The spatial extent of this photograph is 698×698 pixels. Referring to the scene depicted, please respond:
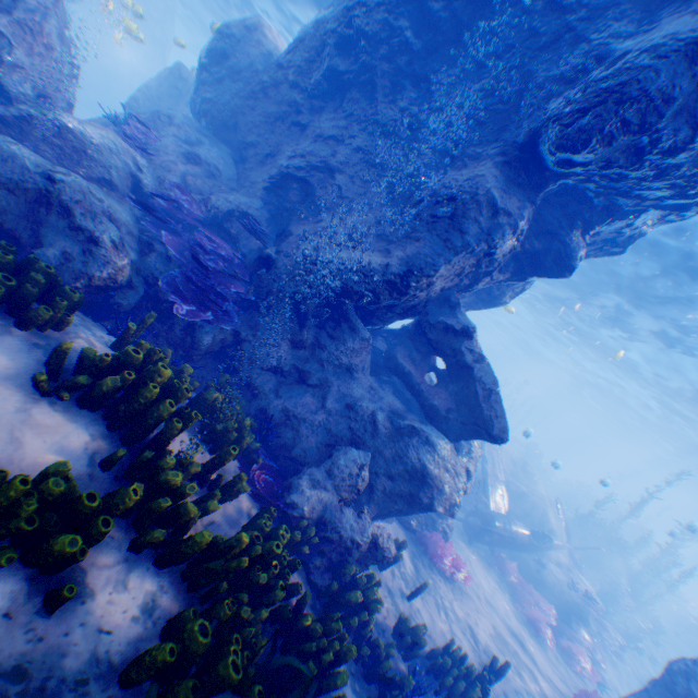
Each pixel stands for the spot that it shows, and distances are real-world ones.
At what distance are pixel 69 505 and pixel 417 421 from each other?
584cm

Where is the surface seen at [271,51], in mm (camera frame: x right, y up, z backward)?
(-2341, 8921, -10477)

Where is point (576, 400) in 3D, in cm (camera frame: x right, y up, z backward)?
(3734, -851, -5731)

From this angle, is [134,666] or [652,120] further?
[652,120]

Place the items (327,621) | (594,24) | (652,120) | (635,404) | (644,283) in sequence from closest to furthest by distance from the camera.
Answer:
1. (327,621)
2. (652,120)
3. (594,24)
4. (644,283)
5. (635,404)

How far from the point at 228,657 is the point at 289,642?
90 cm

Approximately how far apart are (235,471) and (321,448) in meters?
1.92

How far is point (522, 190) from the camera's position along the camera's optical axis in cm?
682

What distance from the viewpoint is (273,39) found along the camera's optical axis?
1094cm

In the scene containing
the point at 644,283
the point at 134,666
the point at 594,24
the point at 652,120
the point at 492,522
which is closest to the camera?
the point at 134,666

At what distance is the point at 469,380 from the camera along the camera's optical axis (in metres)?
7.28

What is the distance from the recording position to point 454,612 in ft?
27.7

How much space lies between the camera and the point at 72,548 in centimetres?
244

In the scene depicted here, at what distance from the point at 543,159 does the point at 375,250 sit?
333 cm

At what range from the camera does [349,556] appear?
554 cm

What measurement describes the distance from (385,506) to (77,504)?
5.69 m

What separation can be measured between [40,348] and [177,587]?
2.85 m

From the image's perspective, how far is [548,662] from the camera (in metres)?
10.9

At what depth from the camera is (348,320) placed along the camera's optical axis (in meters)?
7.62

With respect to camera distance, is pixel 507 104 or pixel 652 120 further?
pixel 507 104

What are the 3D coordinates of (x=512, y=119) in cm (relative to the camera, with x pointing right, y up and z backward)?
(318, 448, -682)

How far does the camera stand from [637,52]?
4824mm

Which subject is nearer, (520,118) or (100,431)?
(100,431)
